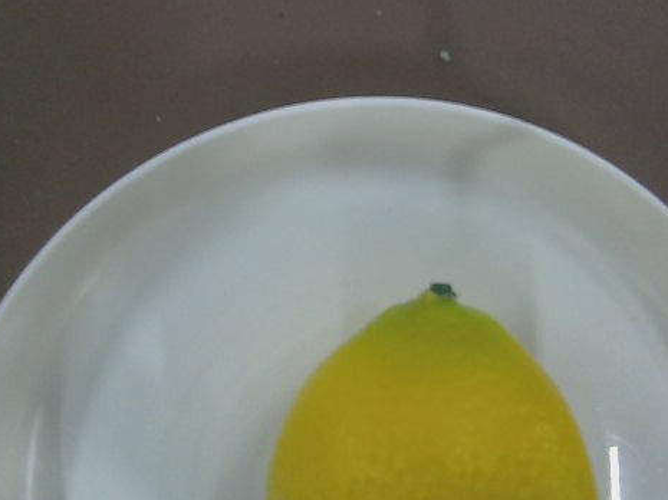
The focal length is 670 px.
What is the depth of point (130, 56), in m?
0.15
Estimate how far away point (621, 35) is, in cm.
16.1
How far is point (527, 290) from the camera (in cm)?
15.3
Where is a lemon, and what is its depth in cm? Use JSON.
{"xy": [428, 424], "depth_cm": 12.7}
